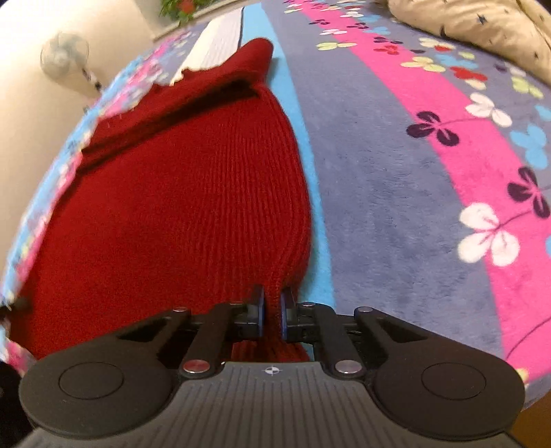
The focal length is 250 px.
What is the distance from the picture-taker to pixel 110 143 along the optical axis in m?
0.41

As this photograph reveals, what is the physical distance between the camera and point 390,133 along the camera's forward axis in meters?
0.24

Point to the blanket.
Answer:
(395,192)

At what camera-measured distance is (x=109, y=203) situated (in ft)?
1.04

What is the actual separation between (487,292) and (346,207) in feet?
0.46

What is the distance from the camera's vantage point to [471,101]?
0.763 feet

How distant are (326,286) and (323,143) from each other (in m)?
0.15

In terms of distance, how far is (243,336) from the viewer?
0.09m

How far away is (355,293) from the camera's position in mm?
175

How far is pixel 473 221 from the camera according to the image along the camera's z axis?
16.6 centimetres

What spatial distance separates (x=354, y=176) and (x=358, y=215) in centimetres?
4.3

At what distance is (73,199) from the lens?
38.8cm

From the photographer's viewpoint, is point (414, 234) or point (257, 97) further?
point (257, 97)

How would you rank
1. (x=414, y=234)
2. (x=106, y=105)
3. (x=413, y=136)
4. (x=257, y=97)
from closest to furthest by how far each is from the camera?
(x=414, y=234) < (x=413, y=136) < (x=257, y=97) < (x=106, y=105)

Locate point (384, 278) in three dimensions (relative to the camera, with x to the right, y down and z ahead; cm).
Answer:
(8.2, 3.6, 17.3)

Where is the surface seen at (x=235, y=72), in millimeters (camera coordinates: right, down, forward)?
(-52, -221, 314)

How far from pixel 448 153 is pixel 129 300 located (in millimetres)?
328

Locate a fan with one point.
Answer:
(65, 55)

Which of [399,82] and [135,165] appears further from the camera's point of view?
[135,165]
